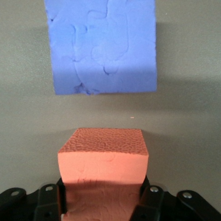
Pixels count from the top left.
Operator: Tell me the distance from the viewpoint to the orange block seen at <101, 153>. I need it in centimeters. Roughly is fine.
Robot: 11
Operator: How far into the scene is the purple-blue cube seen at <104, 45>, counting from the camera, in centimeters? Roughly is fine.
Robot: 10
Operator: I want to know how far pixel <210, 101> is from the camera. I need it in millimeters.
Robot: 160
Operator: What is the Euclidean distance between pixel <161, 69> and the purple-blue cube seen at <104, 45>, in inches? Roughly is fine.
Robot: 3
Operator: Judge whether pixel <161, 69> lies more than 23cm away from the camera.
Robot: No.
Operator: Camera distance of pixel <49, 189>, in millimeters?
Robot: 114
